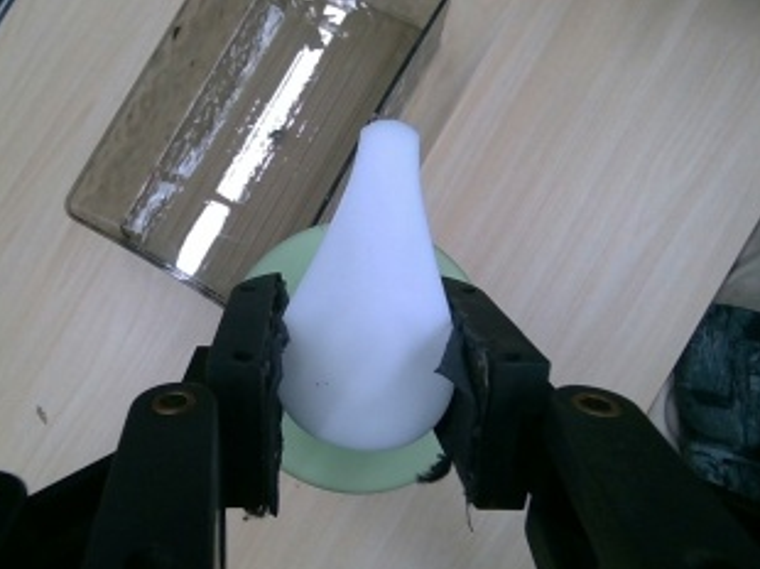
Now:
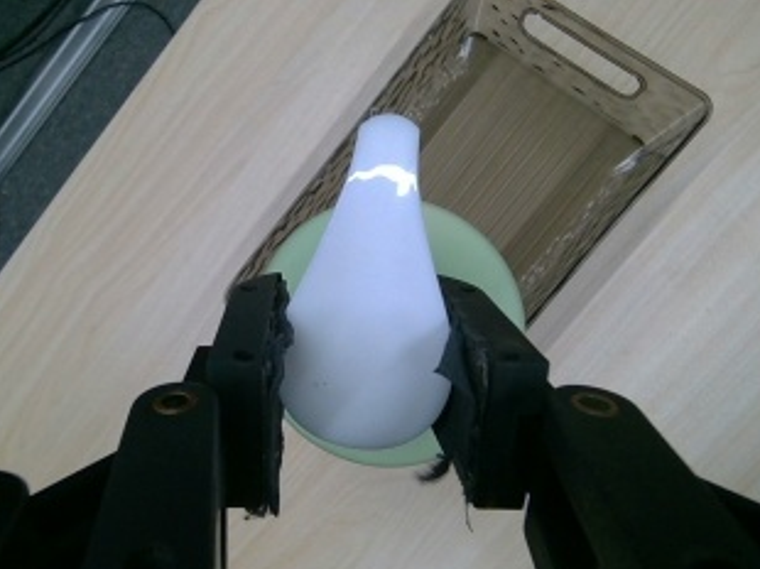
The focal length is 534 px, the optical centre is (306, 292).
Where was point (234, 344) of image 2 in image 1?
on the gripper
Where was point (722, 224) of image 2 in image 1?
[510, 93]
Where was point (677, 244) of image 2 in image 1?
[478, 115]
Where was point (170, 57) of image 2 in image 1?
[10, 24]
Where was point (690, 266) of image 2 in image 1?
[491, 132]
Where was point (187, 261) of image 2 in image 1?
[46, 207]
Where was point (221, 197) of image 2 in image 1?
[72, 142]
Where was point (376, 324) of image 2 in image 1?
moved
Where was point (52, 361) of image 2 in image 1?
out of view
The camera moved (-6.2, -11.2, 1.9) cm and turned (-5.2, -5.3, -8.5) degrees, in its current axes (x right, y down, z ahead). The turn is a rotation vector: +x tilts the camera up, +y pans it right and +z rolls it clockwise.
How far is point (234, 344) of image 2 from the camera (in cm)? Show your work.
In image 1: it moves with the camera, so can't triangulate
Depth by eye ≈ 8.1 cm
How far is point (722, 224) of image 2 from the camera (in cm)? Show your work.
In image 1: (510, 93)
Lens distortion: small
Without the rotation = (510, 93) rotated by (5.2, 5.3, 8.5) degrees = (612, 65)
Disparity in y = 65 - 224 = -159 px
Pixels from centre = 65 - 292 = -227 px
Depth = (focal length · move down - pixels from centre · move ahead) / disparity = (534 · (-11.2) - (-227) · 1.9) / (-159) = (-5980.8 - (-431.3)) / (-159) = -5549.5 / (-159) = 34.9 cm
